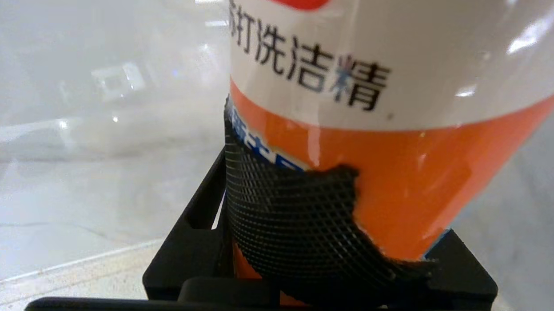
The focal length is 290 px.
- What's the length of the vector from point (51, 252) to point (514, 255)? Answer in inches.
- 29.9 in
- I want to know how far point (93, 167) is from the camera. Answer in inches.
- 16.6 in
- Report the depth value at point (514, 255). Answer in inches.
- 17.9 in
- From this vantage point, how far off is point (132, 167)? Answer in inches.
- 17.4 in
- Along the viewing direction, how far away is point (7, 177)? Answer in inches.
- 15.3 in
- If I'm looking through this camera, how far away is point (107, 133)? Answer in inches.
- 16.3 in
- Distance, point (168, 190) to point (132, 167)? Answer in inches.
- 2.7 in
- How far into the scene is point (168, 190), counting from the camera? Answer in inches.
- 18.7 in
